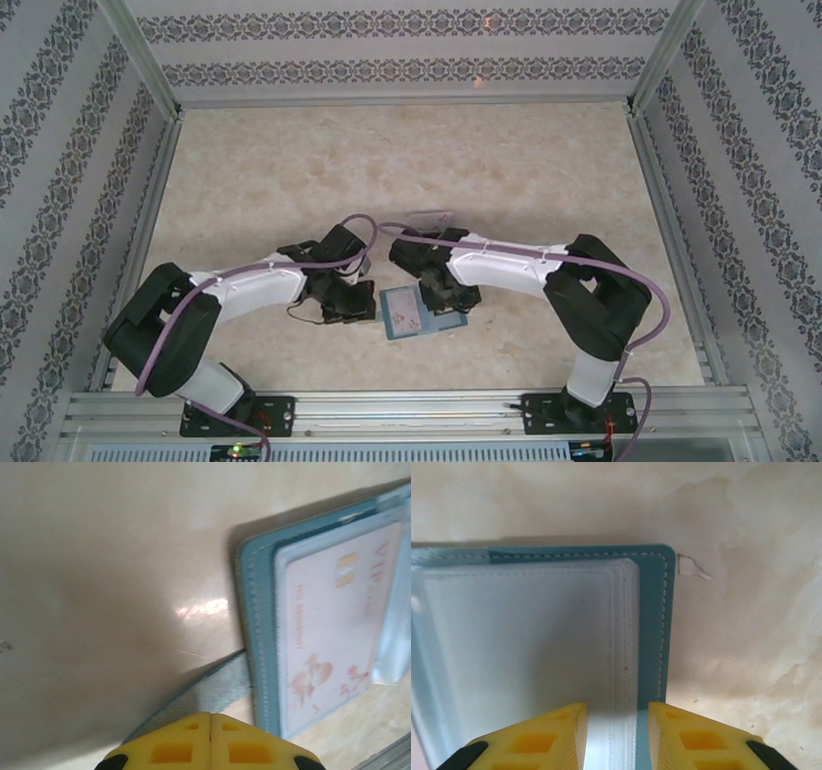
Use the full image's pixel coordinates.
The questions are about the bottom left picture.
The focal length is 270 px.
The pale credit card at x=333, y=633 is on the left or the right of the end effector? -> right
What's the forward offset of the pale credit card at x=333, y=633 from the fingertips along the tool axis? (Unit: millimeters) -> 30 mm
